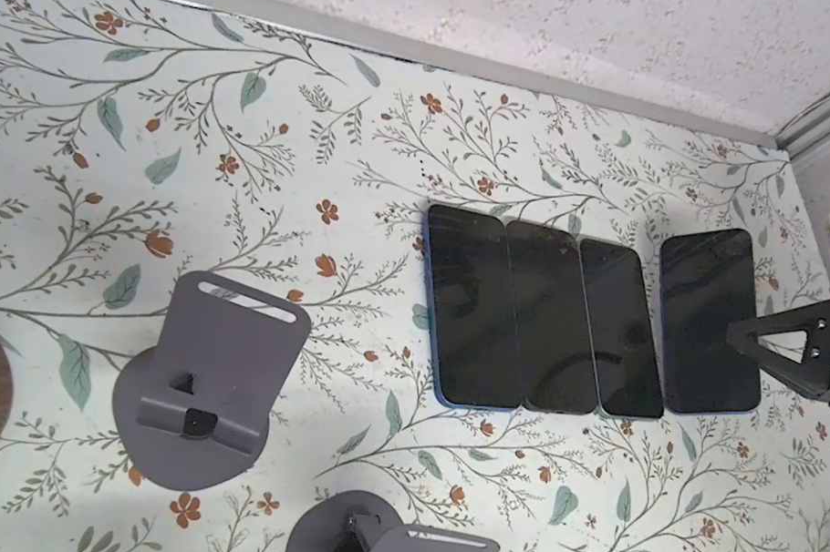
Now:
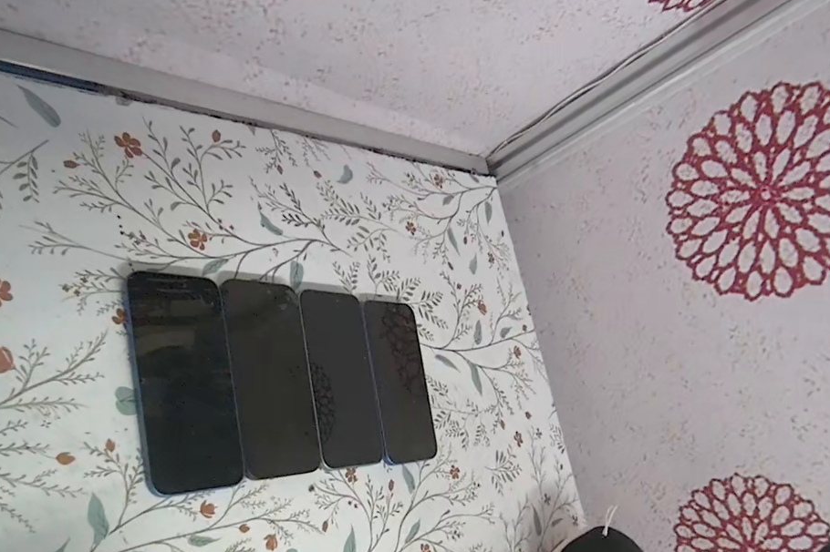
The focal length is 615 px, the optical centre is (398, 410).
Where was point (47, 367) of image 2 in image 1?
[361, 278]
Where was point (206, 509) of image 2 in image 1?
[485, 428]
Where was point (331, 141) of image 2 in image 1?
[609, 109]
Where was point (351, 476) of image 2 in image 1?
[627, 429]
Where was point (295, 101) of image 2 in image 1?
[574, 76]
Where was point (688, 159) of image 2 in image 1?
out of view
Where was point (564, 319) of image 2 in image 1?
out of view
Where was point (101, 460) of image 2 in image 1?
[399, 363]
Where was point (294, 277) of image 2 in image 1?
[572, 228]
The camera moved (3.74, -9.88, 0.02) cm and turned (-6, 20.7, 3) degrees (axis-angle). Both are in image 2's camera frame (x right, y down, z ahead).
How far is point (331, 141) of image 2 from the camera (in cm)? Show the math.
Same point in image 1: (609, 109)
Lens distortion: small, but non-square pixels can throw off triangulation
Estimated depth ≈ 60.6 cm
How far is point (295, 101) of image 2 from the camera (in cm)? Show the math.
Same point in image 1: (574, 76)
Lens distortion: small, but non-square pixels can throw off triangulation
Estimated depth ≈ 59.5 cm
